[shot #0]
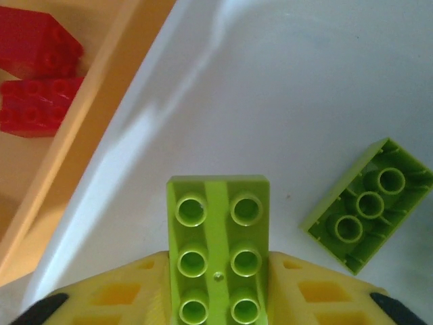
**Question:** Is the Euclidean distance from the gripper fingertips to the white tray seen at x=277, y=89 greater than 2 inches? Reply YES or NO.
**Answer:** YES.

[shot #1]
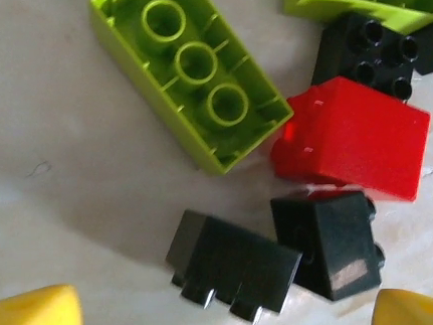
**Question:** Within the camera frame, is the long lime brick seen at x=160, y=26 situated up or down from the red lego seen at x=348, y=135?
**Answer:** Up.

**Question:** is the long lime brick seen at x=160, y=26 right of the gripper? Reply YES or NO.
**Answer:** NO.

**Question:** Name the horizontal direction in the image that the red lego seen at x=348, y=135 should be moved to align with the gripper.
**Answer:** Left.

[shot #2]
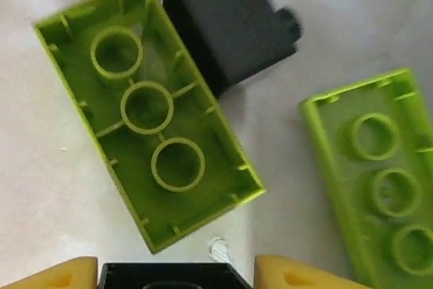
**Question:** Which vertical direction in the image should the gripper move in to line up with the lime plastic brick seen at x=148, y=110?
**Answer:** Up.

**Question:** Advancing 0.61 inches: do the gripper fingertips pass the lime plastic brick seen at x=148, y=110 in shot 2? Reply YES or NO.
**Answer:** NO.

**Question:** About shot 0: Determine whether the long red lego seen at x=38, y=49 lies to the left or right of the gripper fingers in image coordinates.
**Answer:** Left.

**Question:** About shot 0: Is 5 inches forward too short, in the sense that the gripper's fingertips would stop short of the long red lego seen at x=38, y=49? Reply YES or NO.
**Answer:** NO.

